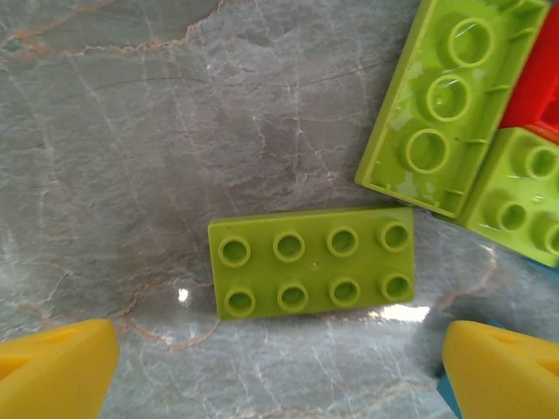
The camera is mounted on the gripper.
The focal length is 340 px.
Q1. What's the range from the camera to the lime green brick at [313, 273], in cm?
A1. 10.5 cm.

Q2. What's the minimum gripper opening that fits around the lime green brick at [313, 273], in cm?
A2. 3.2 cm.

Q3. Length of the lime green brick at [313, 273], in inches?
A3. 2.5 in.

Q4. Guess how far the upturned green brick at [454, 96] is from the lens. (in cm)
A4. 10.2 cm.

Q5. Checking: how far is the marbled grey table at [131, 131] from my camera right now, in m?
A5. 0.107 m.

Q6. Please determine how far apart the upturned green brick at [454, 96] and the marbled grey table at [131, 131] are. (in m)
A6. 0.099 m.

